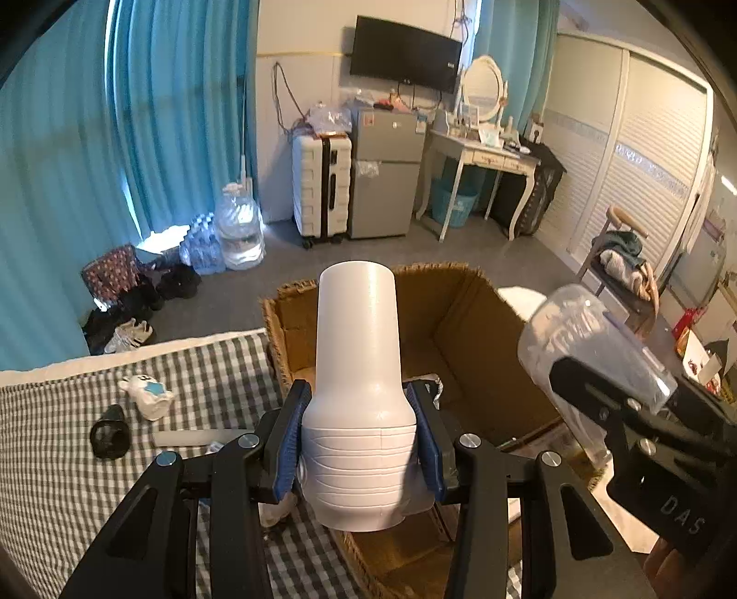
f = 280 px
Input: how far away is the tall white bottle at (356, 369) from the camera in this shot
Output: 3.7 inches
Input: What is the distance between the camera and the spot at (178, 292)?
Output: 48.6 inches
Input: I'd like to know which is nearer the camera: the spot at (457, 96) or the open cardboard box at (465, 322).
Output: the open cardboard box at (465, 322)
Input: Estimate depth: the pale flat strip at (202, 437).
Output: 10.9 inches
Input: Which object has the greater depth, the spot at (423, 167) or the small white toy at (147, 396)?
Output: the spot at (423, 167)
Input: What's the distance between the small white toy at (147, 396) and the tall white bottle at (356, 369)?
Output: 12.2 inches
Input: depth of the spot at (304, 161)
Output: 48.7 inches
